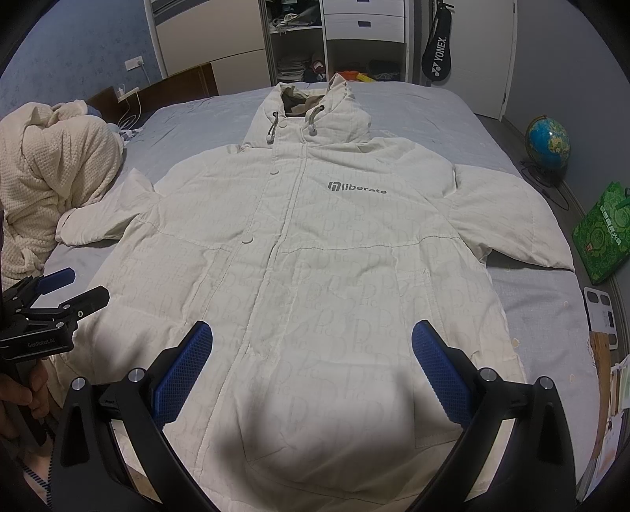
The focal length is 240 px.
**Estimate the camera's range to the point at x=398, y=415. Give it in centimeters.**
Estimated at 13.0 cm.

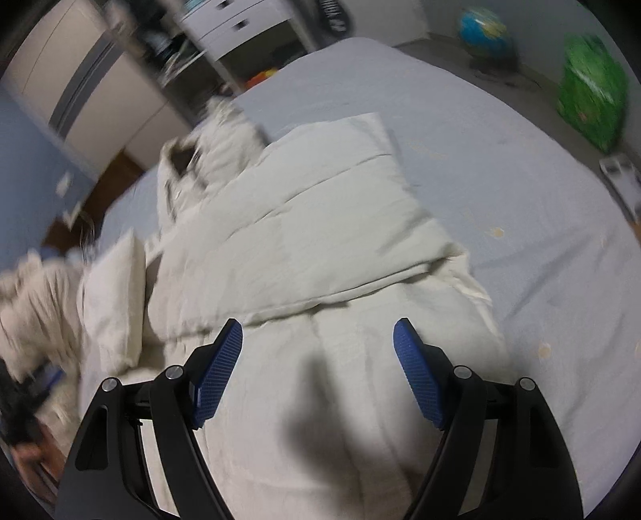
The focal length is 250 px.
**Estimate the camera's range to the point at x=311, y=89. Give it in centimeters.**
Estimated at 46.2 cm.

